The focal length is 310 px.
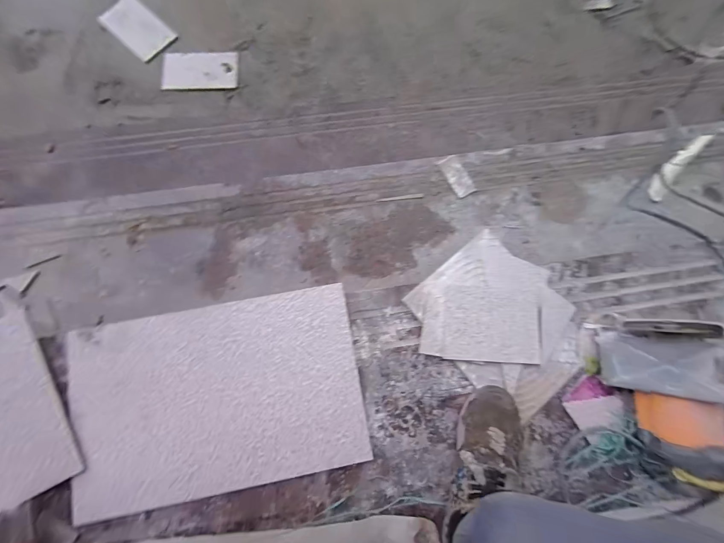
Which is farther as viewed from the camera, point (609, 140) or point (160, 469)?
point (609, 140)

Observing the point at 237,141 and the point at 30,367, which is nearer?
the point at 30,367

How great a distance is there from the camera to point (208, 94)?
1.364 meters

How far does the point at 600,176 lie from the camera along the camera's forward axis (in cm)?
86.1

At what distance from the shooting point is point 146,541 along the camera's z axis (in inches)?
19.90

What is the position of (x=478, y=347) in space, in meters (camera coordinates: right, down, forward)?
(0.206, 0.134, 0.546)

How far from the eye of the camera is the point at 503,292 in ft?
1.867

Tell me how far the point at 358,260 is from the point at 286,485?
1.619 feet

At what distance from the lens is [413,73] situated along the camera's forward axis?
1344 millimetres

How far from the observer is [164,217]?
0.831 meters

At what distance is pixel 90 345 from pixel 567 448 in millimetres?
862

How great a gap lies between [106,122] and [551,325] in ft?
6.040

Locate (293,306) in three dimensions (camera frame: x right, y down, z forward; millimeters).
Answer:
(-123, 63, 558)

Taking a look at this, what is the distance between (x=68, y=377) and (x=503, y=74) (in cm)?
172.7

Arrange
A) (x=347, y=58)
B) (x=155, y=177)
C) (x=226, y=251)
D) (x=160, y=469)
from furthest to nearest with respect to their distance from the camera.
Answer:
(x=347, y=58), (x=155, y=177), (x=226, y=251), (x=160, y=469)

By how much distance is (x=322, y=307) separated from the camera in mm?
558

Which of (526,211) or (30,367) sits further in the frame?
(526,211)

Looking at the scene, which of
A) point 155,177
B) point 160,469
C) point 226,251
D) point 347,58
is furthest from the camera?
point 347,58

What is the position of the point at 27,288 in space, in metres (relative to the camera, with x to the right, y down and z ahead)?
(-0.925, 0.047, 0.857)

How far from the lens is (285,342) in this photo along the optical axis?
1.797 feet

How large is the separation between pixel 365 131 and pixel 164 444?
101.6cm

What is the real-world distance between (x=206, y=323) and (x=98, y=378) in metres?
0.214

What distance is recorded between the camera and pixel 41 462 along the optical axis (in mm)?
503
